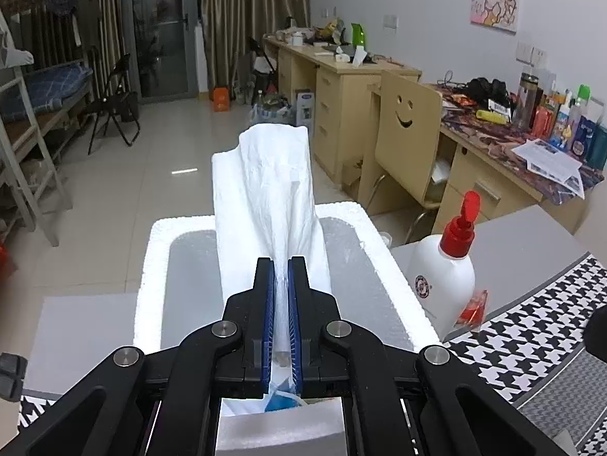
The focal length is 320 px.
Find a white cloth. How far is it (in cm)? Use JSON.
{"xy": [264, 196], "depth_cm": 14.2}
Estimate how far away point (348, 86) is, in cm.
161.7
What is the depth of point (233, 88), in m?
3.300
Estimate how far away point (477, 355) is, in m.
0.278
